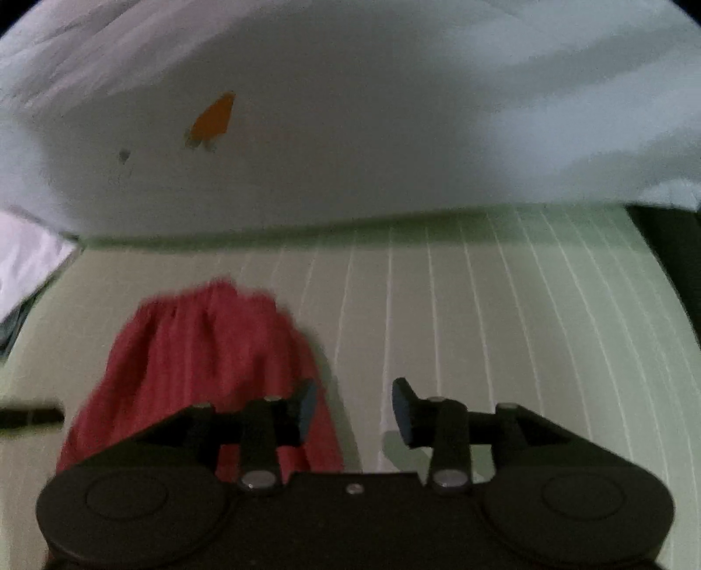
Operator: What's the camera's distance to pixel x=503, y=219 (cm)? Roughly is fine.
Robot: Pixel x=503, y=219 sits about 33 cm away.
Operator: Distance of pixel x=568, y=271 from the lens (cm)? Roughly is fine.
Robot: That's 27 cm.
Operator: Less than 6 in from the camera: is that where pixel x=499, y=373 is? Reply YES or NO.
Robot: NO
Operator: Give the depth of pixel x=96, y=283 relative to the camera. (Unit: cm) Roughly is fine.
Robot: Approximately 35 cm.
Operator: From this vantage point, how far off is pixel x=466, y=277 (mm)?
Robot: Its depth is about 283 mm.
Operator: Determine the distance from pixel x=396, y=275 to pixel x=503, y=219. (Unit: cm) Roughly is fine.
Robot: Just about 15 cm.
